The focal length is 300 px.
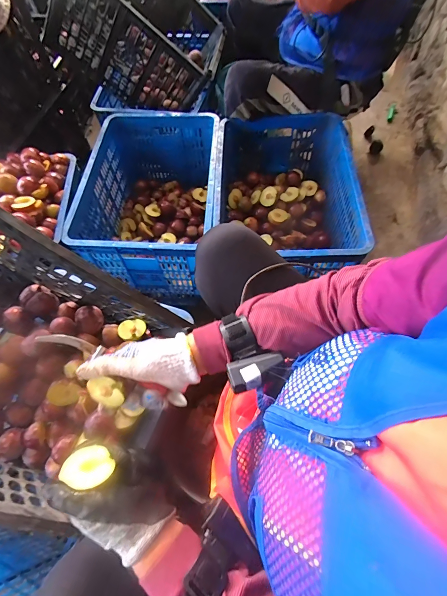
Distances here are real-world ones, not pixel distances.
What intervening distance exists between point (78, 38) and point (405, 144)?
124.7 cm

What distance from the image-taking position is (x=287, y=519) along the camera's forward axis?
25.0 centimetres

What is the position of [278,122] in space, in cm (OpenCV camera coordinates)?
(17.4, -56.0, 97.0)

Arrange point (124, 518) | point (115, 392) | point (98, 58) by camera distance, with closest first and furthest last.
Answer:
point (124, 518), point (115, 392), point (98, 58)

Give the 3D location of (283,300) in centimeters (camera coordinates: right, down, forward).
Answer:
(7.5, 0.3, 37.8)

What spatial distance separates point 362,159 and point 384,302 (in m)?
1.21

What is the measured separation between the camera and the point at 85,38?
936mm

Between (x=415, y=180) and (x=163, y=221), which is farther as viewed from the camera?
(x=415, y=180)

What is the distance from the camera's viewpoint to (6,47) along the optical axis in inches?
34.87

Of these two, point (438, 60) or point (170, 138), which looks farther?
point (438, 60)

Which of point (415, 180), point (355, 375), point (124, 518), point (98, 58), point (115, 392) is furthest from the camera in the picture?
point (415, 180)

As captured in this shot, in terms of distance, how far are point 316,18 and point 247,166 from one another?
1.403ft

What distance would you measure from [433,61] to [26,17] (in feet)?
4.80

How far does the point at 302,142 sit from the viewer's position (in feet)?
3.52

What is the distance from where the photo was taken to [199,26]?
3.675 ft

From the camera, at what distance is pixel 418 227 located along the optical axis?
104.7 cm

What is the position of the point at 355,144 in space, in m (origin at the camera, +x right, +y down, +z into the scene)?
(0.560, -0.652, 1.296)

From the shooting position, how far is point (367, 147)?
128.4 centimetres

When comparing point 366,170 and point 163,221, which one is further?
point 366,170

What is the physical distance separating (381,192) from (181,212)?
0.78 metres

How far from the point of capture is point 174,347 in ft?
1.26

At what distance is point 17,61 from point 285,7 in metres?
0.84

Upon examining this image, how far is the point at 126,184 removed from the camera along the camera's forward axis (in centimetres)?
110.5
